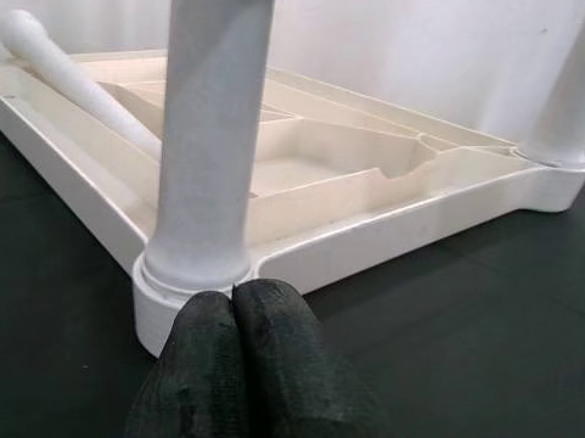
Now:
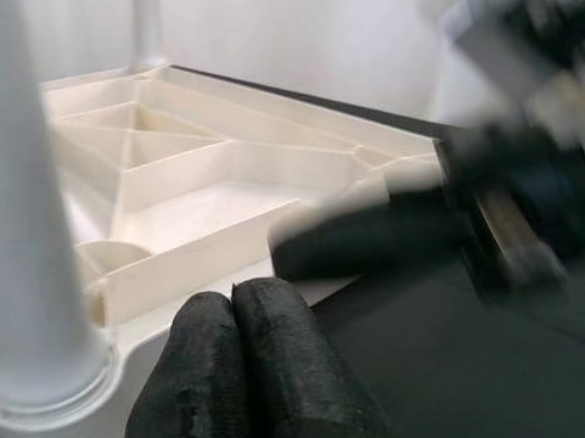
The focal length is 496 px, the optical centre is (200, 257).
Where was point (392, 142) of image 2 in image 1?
[458, 134]
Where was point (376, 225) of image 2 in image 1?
moved
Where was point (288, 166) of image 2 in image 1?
[353, 145]
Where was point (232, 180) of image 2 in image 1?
[296, 154]
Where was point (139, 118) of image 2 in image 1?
hidden
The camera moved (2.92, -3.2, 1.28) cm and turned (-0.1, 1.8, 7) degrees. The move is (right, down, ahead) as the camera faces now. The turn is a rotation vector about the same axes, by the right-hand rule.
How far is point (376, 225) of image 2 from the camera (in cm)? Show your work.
In image 1: it moved, so can't triangulate
Depth ≈ 15.4 cm
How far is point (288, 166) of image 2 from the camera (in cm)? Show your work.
In image 1: (353, 145)
Lens distortion: small
Without the rotation = (353, 145) rotated by (0.1, -1.8, -7) degrees = (322, 128)
Shift in y = 128 − 166 = -38 px
Pixels from centre = 128 − 257 = -129 px
Depth = (focal length × move down − pixels from centre × move ahead) ÷ shift = (496 × (-3.2) − (-129) × 1.28) ÷ (-38) = (-1587.2 − (-165.12)) ÷ (-38) = -1422.08 ÷ (-38) = 37.4 cm
